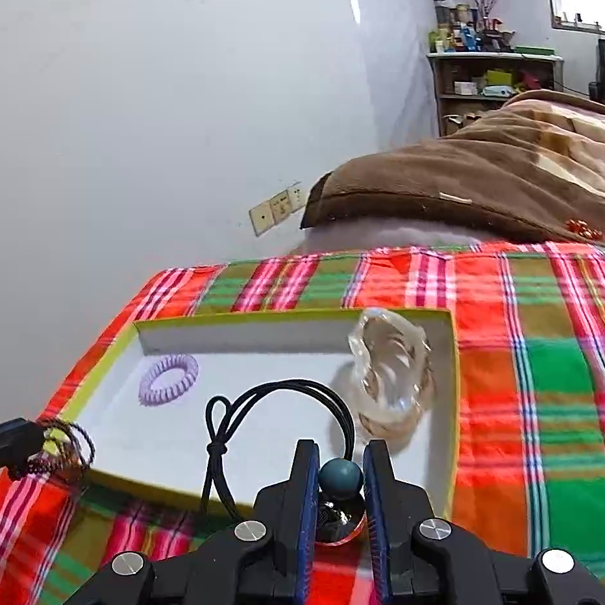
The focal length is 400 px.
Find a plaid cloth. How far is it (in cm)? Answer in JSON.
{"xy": [601, 443], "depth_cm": 19.7}
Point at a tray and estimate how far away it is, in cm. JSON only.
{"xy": [150, 452], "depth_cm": 25.8}
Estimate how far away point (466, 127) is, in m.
0.734
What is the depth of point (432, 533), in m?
0.077
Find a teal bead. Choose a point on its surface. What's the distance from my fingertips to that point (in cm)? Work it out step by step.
Where the fingertips would meet: at (341, 462), depth ≈ 12.9 cm
Teal bead: at (341, 475), depth ≈ 11.2 cm
Forward = object depth − fingertip depth = 11.2 − 12.9 = -1.7 cm
Right of the fingertips ≈ 0.0 cm
Down from the fingertips ≈ -0.1 cm
Distance = √(forward² + right² + down²) = √((-1.7)² + 0.0² + (-0.1)²) = 1.7 cm
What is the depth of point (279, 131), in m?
1.151
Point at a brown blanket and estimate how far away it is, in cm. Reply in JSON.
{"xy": [526, 173], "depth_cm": 51.9}
